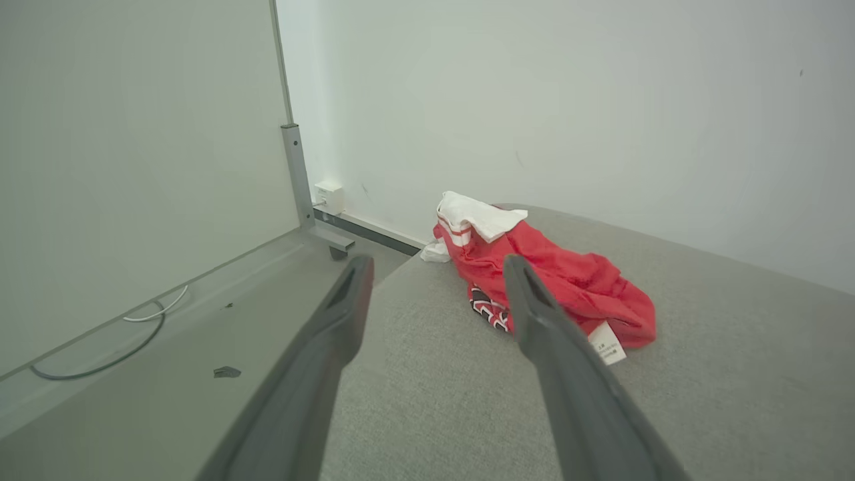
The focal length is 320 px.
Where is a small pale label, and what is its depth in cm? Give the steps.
Position in the image: (604, 339)
Endpoints: (596, 328), (616, 361)
Span in the image = √((616 - 596)² + (361 - 328)²) = 39 px
True span ≈ 2.7 cm
Distance = focal length × true span / span in the image = 320 × 2.7 / 39 = 22.2 cm
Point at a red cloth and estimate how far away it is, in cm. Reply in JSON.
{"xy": [580, 298], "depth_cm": 24.3}
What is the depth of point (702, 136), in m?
0.528
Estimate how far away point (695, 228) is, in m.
0.588
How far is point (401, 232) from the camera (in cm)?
96.9
